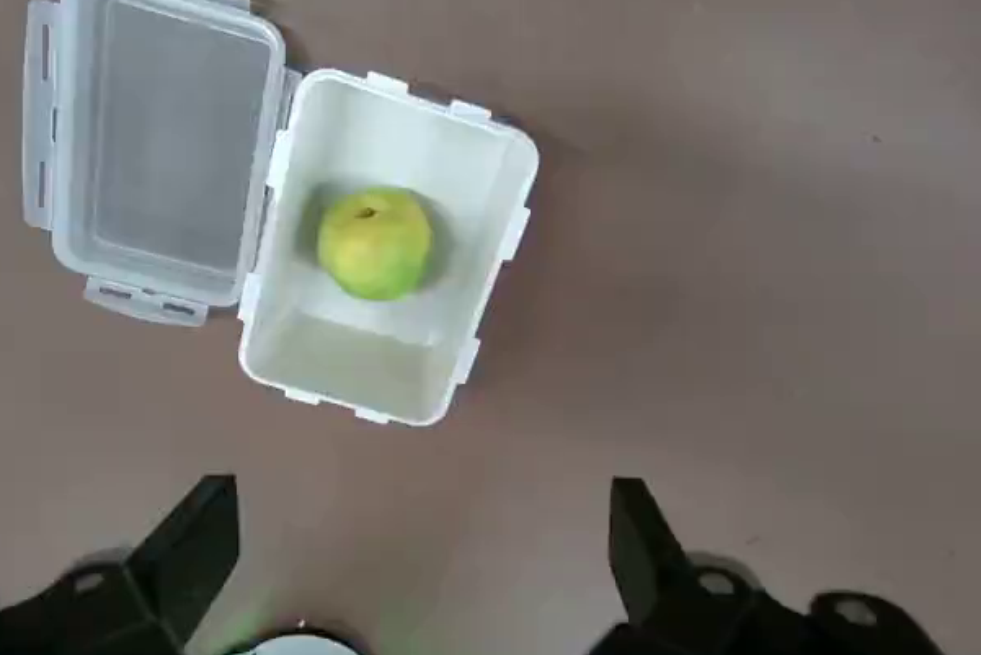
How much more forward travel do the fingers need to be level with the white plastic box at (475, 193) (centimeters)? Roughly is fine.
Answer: The white plastic box at (475, 193) lies ahead of the gripper tips, along the gripper axis, by 35cm.
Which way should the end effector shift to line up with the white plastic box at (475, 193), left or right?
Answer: In this image, the white plastic box at (475, 193) sits on the gripper's right.
